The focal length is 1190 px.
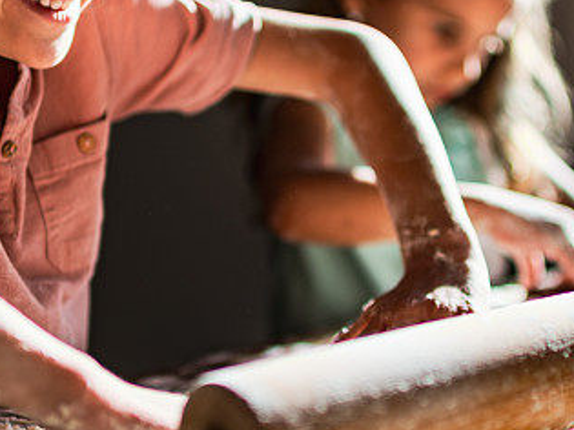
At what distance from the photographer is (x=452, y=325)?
74 centimetres

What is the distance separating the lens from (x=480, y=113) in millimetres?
1769

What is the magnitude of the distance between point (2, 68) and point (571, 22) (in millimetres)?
1325

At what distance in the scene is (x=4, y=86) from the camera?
40.9 inches

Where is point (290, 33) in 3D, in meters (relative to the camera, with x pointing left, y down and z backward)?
(0.00, -0.17, -1.14)

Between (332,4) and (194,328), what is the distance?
0.71 m

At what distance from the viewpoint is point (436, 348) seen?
2.31ft

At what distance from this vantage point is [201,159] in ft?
6.74

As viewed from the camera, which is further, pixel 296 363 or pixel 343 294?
pixel 343 294

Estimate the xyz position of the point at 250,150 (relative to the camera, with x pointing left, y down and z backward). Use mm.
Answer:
(57, -104, -1910)

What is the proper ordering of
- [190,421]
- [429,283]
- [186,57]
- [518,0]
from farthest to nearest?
1. [518,0]
2. [186,57]
3. [429,283]
4. [190,421]

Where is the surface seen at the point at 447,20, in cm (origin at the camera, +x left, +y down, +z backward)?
(-21, -25, -151)

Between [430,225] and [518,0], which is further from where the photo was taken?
[518,0]

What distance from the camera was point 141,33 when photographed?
1124 mm

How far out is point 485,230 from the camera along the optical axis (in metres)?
1.26

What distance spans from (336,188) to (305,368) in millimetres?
790

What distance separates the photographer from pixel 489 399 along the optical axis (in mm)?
702

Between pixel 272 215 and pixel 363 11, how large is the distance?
12.1 inches

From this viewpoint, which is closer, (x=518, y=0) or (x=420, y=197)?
(x=420, y=197)

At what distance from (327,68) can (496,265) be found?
833mm

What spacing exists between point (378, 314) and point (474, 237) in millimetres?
137

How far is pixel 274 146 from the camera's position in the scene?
153 centimetres

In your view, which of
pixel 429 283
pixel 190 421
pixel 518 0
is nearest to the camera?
pixel 190 421
